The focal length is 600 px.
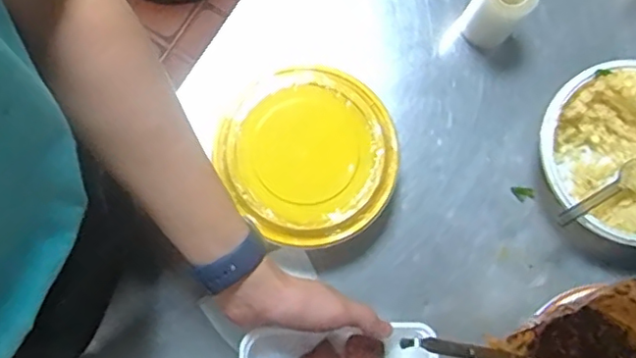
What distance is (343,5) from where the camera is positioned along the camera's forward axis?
2.174 ft

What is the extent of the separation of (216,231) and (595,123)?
15.97 inches

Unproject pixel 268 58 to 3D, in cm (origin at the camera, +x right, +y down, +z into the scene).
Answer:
(-5.7, -13.8, 67.7)

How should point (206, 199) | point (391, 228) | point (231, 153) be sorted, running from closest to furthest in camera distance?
point (206, 199)
point (231, 153)
point (391, 228)

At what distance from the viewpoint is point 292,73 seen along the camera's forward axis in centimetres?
57.0

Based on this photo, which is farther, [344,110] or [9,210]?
[344,110]

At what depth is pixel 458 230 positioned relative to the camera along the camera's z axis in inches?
24.25

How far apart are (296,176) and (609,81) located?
1.035ft

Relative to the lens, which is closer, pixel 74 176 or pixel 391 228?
pixel 74 176

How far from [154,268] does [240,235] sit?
18.8 centimetres

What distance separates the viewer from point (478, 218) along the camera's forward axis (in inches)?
24.32

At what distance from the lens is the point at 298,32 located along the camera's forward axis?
672mm

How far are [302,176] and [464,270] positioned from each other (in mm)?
196

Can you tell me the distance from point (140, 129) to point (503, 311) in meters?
0.404

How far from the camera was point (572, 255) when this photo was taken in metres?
0.623

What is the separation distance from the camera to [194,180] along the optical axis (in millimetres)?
414

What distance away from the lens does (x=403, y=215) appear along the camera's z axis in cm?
61.4

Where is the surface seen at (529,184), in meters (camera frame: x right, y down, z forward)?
(0.211, 0.005, 0.620)

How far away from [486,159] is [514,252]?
3.81 inches

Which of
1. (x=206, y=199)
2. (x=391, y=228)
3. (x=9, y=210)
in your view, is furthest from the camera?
(x=391, y=228)

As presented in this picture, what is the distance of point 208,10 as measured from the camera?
144.4 cm

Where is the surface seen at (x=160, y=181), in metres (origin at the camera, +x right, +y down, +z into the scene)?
(-0.108, 0.002, 0.406)
